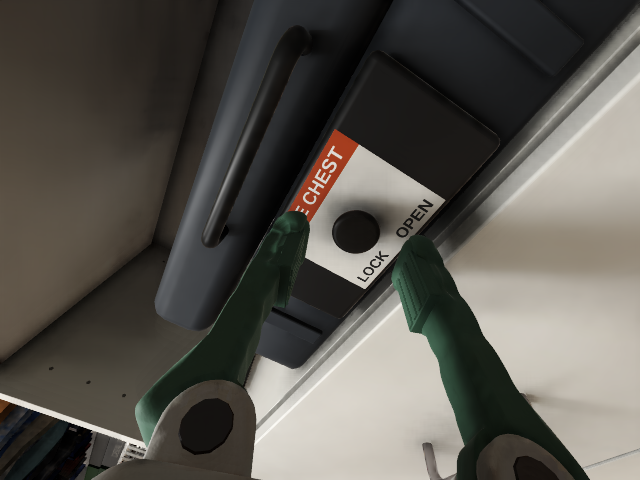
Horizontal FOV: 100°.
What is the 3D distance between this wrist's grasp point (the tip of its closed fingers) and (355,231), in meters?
0.012

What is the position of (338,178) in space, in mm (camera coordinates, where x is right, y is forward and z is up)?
(10, 143, 33)

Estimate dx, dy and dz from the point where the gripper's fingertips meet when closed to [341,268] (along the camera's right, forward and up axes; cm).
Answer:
(-0.2, 3.8, -1.3)

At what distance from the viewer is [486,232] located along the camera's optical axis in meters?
0.137

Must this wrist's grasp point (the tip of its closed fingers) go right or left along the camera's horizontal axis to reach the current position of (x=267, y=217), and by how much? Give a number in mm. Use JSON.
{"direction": "left", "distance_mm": 53}

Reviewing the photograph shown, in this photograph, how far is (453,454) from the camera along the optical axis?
0.252 m

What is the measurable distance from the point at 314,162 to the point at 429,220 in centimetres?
7.2

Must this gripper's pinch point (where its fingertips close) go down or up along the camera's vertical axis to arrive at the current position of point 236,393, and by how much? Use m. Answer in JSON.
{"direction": "down", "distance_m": 0.027}

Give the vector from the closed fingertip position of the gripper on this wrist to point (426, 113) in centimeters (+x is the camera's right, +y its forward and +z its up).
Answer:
(3.3, -1.0, 6.4)

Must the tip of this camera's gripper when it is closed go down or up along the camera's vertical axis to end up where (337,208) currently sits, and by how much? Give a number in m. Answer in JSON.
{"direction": "up", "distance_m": 0.023}

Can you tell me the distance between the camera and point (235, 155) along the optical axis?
13.1 centimetres

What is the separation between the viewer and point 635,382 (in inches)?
7.16

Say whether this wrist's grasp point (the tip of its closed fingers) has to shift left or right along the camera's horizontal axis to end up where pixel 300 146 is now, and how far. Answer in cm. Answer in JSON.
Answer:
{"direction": "left", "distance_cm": 2.8}

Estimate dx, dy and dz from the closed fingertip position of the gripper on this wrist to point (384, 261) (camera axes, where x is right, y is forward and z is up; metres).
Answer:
(0.024, 0.032, -0.008)

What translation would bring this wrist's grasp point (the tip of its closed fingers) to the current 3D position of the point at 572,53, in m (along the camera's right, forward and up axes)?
(0.095, -0.016, 0.088)

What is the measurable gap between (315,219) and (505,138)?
0.361 feet

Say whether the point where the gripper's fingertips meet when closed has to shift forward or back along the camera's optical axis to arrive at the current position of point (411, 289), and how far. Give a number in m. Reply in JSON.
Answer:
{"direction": "back", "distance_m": 0.022}

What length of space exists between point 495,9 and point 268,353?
274 mm

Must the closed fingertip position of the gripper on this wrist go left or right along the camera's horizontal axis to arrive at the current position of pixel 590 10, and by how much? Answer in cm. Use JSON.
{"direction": "right", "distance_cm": 9.9}

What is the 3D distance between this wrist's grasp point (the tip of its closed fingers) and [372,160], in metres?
0.047
